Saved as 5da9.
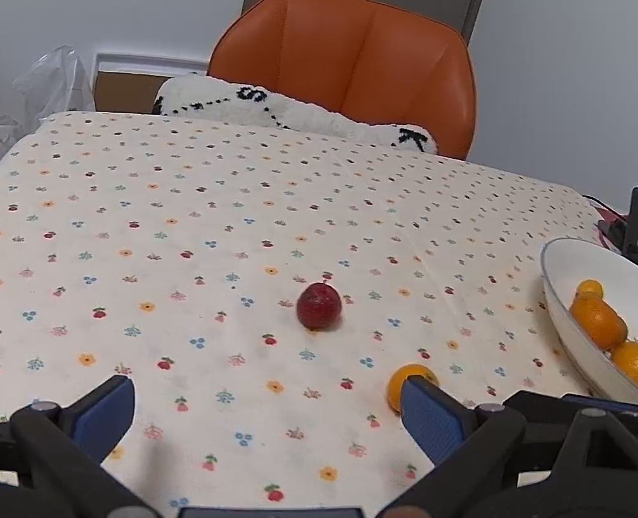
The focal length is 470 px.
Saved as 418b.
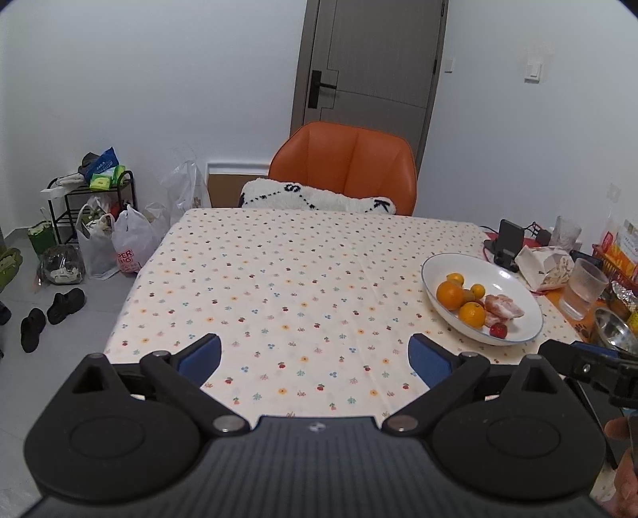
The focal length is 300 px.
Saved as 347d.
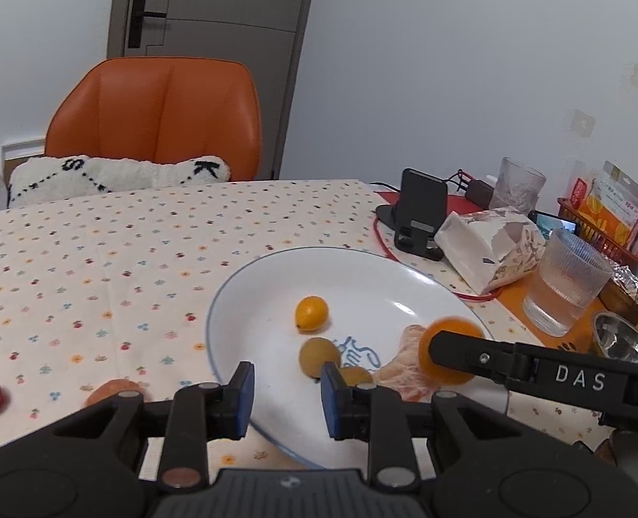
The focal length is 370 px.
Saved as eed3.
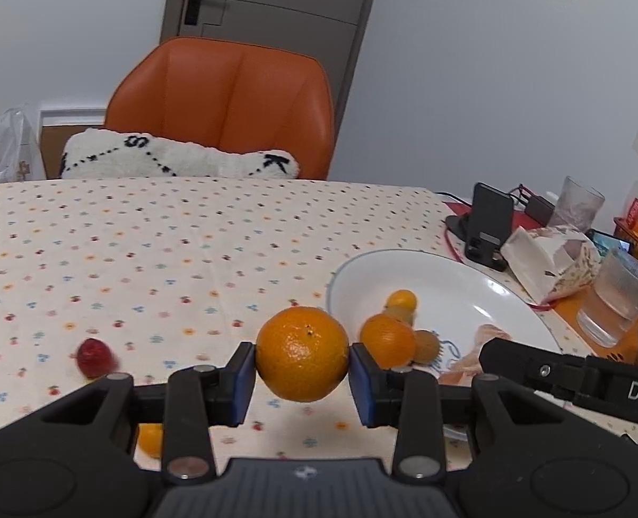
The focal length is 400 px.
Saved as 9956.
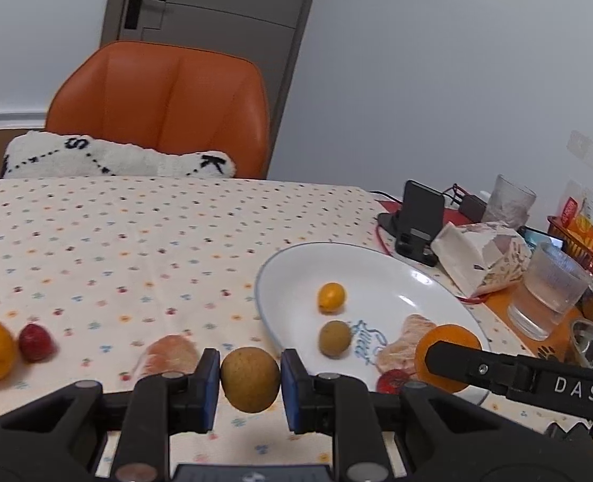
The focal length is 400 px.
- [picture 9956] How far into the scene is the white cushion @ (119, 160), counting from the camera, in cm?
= 68.2
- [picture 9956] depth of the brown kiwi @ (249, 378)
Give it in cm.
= 13.1
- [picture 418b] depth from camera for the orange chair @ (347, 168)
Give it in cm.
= 94.2
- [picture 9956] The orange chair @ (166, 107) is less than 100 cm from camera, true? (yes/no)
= yes
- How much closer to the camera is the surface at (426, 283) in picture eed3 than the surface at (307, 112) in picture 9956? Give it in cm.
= 132.8
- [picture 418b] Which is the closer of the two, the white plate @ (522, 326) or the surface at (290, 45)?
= white plate @ (522, 326)
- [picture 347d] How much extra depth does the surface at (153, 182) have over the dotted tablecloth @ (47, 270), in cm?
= 35.9
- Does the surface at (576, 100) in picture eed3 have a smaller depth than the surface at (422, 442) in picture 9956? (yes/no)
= no
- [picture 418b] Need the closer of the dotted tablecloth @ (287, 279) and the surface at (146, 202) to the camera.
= dotted tablecloth @ (287, 279)
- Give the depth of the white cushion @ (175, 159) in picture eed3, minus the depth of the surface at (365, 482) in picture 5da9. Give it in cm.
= 50.0
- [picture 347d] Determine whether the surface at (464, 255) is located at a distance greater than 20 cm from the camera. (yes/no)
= yes
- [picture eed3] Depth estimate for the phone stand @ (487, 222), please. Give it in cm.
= 48.3
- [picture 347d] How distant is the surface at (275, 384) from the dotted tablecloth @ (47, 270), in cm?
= 23.2
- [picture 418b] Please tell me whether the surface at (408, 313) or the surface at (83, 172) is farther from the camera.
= surface at (83, 172)
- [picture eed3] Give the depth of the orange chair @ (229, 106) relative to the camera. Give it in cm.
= 77.3
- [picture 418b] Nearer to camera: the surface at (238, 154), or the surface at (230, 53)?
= surface at (230, 53)
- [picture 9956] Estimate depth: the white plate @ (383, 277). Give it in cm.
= 38.0
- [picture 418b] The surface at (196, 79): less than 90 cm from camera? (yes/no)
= no
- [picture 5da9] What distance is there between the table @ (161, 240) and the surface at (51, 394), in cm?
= 13.3
